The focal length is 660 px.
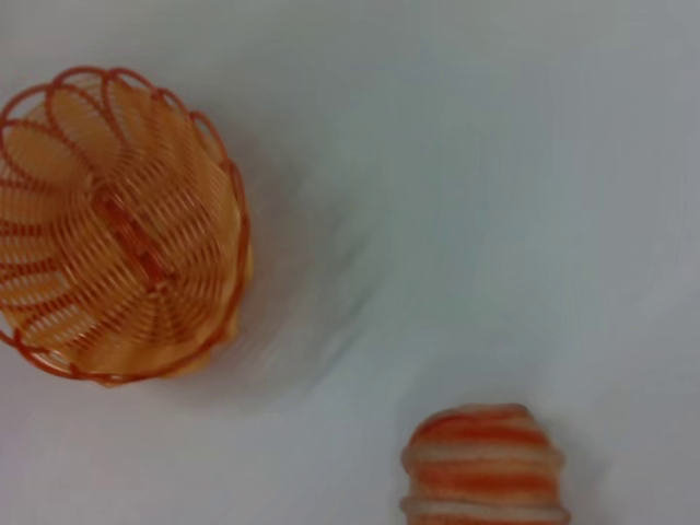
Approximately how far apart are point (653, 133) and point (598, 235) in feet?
0.20

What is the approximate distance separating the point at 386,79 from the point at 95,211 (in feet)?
0.56

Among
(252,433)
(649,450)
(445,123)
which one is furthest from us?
(445,123)

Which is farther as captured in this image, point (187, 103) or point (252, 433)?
point (187, 103)

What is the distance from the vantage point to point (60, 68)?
42.0cm

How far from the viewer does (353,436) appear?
0.29m

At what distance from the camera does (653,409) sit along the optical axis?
0.27 meters

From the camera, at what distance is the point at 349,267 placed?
324mm

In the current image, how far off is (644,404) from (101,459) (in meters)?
0.24

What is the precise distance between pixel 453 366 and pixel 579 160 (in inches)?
4.66

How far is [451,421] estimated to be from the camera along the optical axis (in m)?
0.26

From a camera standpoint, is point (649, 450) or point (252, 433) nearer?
point (649, 450)

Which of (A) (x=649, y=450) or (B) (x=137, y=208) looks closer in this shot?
(A) (x=649, y=450)

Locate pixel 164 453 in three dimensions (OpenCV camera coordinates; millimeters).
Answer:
(-88, 87, 306)

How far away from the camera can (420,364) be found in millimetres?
298

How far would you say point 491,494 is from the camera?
23.7 cm

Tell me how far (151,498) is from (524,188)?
0.23 m

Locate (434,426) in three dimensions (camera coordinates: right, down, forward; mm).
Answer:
(31, 65, 265)

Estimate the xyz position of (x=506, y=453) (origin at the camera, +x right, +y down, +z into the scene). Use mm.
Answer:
(55, 69, 243)

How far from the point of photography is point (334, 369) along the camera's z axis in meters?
0.31

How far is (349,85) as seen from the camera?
36.8cm

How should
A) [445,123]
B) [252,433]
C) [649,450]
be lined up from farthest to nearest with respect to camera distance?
[445,123] > [252,433] > [649,450]

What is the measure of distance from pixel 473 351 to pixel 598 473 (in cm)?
6.9
